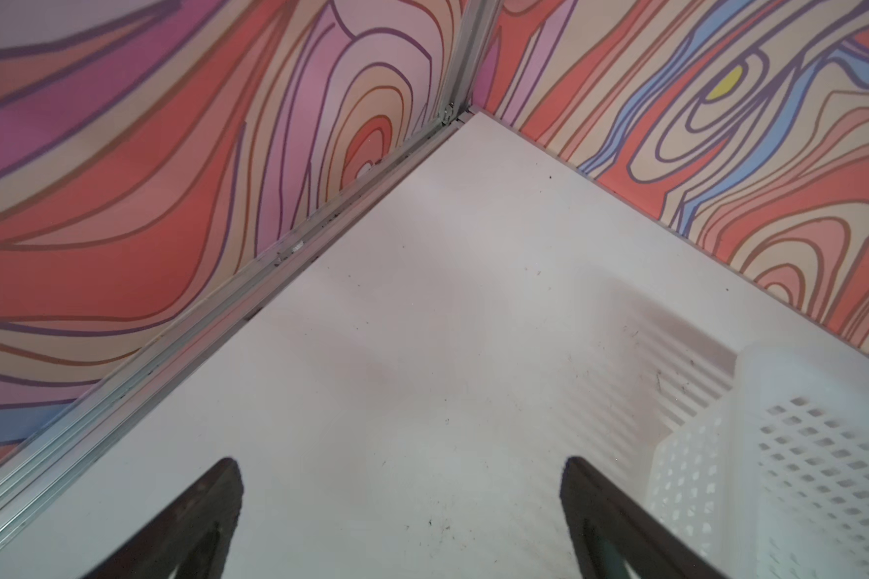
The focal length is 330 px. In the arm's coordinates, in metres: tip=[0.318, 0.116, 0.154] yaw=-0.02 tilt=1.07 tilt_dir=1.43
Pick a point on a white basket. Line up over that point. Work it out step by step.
White basket: pixel (744, 512)
Spot straight below the gripper: (350, 506)
Error right in the picture ≈ 0.171 m
Error up in the picture ≈ -0.007 m
Picture right, in the arm's axes = (cos(yaw), sin(yaw)) = (cos(-0.02), sin(-0.02)) = (1.000, -0.020)
Picture up, in the arm's axes = (-sin(yaw), cos(yaw)) = (0.020, 1.000)
Move = error right × picture right + error up × picture up = 0.171 × (1.000, -0.020) + (-0.007) × (0.020, 1.000) = (0.171, -0.010) m
Goal = tip + move = (0.318, 0.116) + (0.171, -0.010) = (0.489, 0.106) m
Length of the move = √(0.171² + (-0.010)²) = 0.171 m
Lined up before the move (within 0.02 m)? 0.171 ≥ 0.02, so no
